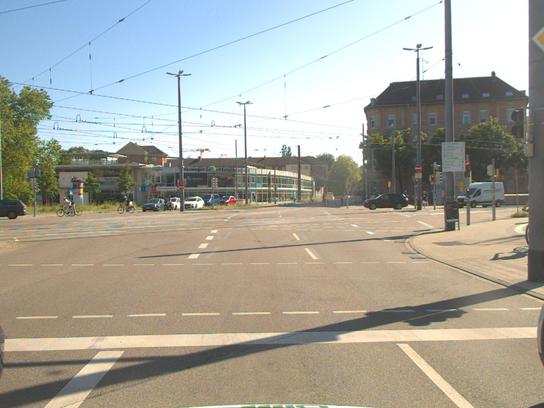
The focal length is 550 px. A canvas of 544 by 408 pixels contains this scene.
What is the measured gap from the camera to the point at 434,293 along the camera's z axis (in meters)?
9.23

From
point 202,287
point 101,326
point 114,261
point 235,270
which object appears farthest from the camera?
point 114,261

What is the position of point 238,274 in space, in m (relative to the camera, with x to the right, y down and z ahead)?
(-0.70, 1.39, 11.42)

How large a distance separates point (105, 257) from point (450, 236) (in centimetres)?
1278

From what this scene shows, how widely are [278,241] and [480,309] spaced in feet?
39.9

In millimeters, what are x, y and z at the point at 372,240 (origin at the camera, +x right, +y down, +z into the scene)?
(3655, 1271, 20123)

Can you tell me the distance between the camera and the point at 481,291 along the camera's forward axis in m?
9.53

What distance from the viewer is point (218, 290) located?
9269 millimetres

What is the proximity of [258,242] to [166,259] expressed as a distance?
534 centimetres

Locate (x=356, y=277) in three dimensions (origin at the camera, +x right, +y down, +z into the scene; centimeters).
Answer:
(168, 140, 1097)

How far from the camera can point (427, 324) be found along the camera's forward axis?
22.8ft

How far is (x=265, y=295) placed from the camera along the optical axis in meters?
8.85

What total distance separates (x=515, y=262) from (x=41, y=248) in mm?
13355

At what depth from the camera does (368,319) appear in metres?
7.21

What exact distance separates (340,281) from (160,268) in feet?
13.8

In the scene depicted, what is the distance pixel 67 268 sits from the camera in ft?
40.3

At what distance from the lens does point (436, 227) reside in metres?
26.3

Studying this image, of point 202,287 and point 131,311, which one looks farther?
point 202,287

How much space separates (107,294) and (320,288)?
3538mm

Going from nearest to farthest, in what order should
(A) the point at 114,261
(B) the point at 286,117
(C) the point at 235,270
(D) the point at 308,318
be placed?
(D) the point at 308,318
(C) the point at 235,270
(A) the point at 114,261
(B) the point at 286,117

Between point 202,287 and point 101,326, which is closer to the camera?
point 101,326

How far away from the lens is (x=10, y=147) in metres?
73.8

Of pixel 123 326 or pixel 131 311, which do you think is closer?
pixel 123 326
